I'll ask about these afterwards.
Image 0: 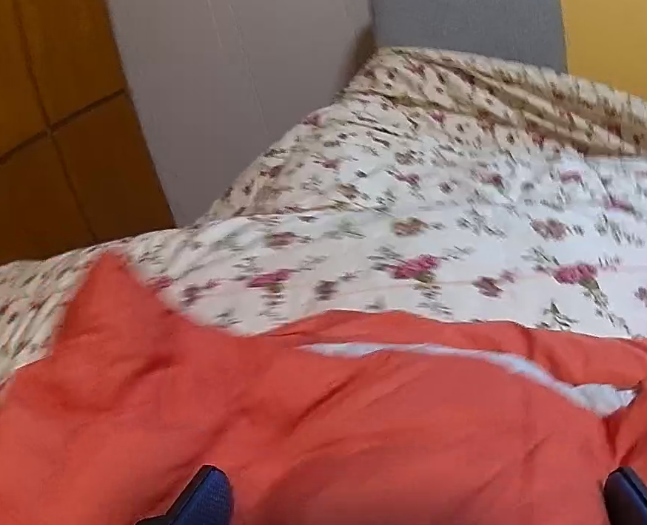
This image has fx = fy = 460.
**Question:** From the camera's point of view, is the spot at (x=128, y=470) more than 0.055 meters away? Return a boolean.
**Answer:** True

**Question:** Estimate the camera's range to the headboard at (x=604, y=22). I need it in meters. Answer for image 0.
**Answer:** 0.686

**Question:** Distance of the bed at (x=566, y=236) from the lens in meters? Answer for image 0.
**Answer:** 0.288

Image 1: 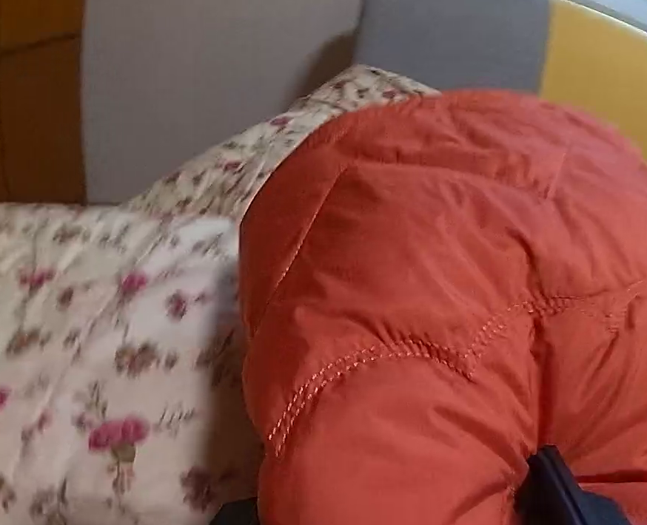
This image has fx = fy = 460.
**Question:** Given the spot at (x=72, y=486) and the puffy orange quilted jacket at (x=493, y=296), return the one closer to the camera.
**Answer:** puffy orange quilted jacket at (x=493, y=296)

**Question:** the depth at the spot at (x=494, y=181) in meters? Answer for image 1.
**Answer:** 0.135

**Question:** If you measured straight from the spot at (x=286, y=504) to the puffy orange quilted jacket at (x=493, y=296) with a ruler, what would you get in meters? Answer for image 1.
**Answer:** 0.069

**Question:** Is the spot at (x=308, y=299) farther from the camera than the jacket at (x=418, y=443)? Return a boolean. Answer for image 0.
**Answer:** True

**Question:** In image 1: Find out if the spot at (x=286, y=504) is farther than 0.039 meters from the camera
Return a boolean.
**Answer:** True

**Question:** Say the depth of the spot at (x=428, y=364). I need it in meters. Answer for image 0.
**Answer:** 0.122

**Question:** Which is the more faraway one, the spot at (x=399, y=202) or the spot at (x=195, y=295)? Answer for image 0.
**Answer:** spot at (x=399, y=202)

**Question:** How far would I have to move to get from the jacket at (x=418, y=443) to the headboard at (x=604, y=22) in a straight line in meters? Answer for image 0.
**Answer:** 0.938

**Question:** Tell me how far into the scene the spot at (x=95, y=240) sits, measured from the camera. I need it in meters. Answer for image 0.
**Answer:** 1.337

